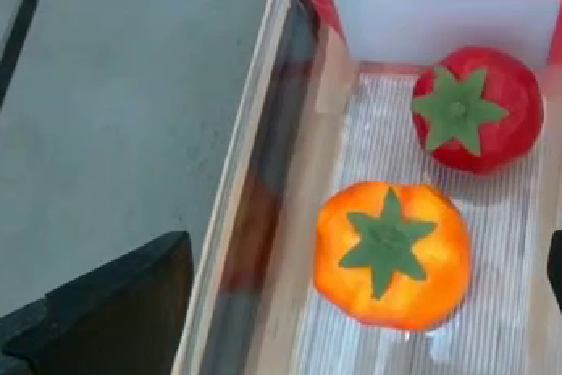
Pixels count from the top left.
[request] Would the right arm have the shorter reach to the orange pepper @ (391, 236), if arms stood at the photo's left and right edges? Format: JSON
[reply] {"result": "yes"}
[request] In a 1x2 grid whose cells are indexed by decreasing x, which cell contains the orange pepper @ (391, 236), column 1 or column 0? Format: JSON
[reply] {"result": "column 0"}
